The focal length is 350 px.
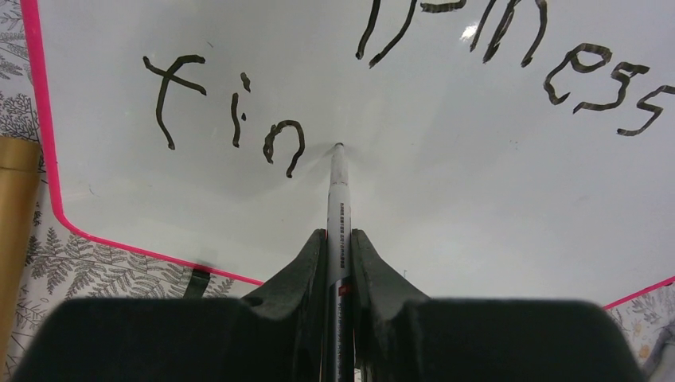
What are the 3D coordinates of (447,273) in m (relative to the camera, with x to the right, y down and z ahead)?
(0.081, 0.060, 0.262)

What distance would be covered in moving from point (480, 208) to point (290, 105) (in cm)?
12.9

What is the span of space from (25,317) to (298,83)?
0.858ft

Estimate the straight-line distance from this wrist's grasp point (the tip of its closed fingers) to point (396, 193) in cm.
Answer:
6.5

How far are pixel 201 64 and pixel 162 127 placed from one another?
0.141 ft

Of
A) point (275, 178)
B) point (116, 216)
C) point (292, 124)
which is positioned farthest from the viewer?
point (116, 216)

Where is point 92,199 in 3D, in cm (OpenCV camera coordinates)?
(-15.1, 0.3, 20.7)

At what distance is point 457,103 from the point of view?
0.518ft

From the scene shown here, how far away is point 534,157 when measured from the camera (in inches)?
7.12

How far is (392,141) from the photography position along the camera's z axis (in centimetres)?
17.4

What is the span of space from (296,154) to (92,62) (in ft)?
0.32

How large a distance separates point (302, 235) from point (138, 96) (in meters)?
0.12

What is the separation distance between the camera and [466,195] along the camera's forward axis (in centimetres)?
20.2

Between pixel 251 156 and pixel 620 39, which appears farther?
pixel 251 156

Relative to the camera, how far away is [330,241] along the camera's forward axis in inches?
5.15

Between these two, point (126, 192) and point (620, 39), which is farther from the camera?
point (126, 192)

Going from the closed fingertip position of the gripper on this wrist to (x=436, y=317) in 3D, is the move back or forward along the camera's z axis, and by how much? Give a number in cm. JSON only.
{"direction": "back", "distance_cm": 11.7}

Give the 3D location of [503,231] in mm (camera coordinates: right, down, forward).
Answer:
(107, 24, 226)

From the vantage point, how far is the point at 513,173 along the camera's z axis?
18.9 centimetres

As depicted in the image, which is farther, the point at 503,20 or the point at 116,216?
the point at 116,216

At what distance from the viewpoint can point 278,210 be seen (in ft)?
0.70

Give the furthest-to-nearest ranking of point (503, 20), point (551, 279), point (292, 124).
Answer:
point (551, 279), point (292, 124), point (503, 20)

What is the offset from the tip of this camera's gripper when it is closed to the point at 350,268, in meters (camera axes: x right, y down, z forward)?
(0.004, 0.007, -0.031)

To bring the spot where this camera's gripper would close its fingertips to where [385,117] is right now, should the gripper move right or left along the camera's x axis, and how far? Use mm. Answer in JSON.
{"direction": "right", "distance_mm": 22}

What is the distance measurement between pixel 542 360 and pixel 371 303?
0.04 m

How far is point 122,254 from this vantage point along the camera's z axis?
0.26 m

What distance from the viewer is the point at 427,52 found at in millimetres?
141
